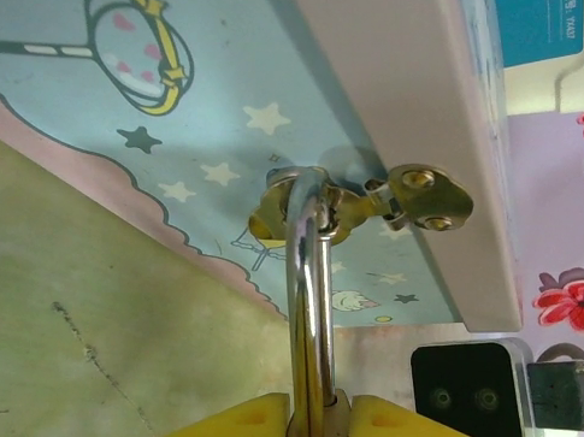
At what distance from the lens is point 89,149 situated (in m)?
0.081

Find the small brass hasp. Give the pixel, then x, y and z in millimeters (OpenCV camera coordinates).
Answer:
[270, 223], at (-4, 1, 91)

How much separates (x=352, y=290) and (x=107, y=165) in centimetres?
7.5

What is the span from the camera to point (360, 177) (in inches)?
3.15

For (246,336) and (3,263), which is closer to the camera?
(3,263)

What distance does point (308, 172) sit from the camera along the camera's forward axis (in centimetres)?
7.8

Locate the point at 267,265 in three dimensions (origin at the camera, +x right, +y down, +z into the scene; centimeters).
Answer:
(-0.6, 1.2, 12.2)

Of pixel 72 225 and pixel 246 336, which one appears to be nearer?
pixel 72 225

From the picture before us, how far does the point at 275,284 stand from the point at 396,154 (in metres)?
0.072

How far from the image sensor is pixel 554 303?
2.002ft

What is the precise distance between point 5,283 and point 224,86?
51 millimetres

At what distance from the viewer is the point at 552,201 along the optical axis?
0.656m

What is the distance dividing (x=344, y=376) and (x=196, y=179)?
146 mm

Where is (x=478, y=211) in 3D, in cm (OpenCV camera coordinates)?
(3.3, -0.1, 8.3)

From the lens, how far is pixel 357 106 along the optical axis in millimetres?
62

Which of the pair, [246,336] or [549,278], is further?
[549,278]

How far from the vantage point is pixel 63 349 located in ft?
0.291

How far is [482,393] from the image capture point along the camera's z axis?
0.167 meters
